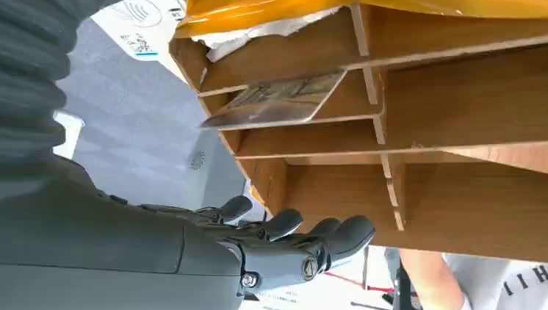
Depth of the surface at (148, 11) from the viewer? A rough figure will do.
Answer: 21 cm.
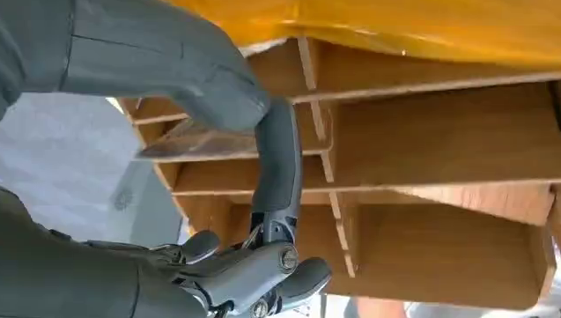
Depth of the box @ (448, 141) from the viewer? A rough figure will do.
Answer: 19 cm.
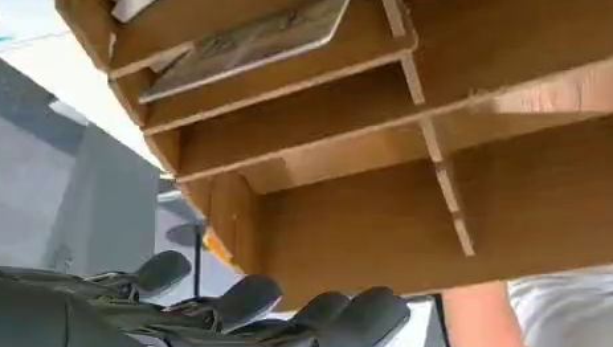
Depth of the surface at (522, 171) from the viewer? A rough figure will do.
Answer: 26 cm.
